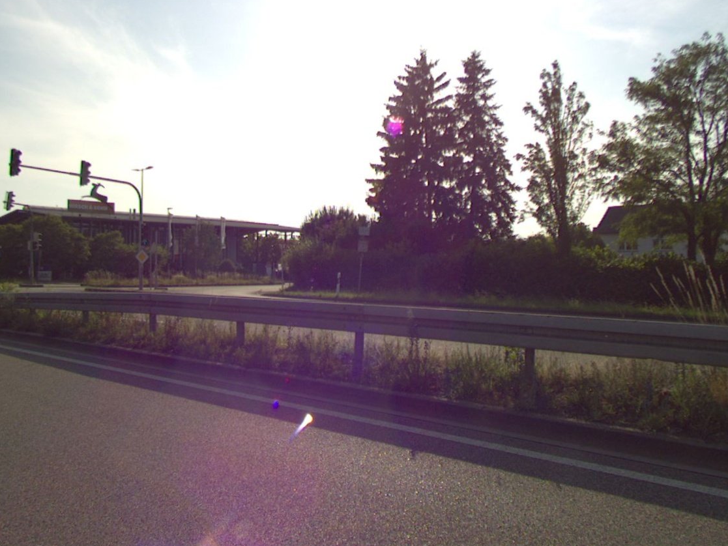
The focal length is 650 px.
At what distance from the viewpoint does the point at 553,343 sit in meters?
5.92

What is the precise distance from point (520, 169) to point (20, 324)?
25195 mm

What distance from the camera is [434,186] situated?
1855 inches

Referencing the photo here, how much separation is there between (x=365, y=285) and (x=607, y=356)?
31106 mm

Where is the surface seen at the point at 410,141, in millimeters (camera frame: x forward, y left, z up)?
(43639, -3087, 8580)

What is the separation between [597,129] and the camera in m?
30.8

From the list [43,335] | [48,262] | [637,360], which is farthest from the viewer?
[48,262]

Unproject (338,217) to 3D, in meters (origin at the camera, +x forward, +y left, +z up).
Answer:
(47.27, 1.92, 3.97)

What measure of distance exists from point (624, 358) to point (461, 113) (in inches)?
1649

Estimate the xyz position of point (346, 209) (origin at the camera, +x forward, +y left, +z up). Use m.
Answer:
(48.22, 1.34, 4.62)

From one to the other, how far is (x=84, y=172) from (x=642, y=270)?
2543cm

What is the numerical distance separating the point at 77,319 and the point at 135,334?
284 centimetres

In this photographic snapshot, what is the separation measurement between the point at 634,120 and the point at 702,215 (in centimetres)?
482

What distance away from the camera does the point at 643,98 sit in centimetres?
2651

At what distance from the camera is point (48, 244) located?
60203 mm

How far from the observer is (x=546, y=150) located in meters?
31.4

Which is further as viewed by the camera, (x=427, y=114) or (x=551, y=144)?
(x=427, y=114)

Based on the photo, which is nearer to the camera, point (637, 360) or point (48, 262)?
point (637, 360)

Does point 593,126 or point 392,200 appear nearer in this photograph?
point 593,126

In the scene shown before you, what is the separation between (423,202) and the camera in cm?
4344

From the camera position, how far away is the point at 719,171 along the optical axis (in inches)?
1084

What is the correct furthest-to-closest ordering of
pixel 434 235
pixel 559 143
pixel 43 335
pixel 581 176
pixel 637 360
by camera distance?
pixel 434 235 > pixel 559 143 > pixel 581 176 > pixel 43 335 > pixel 637 360

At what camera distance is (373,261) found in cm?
3688
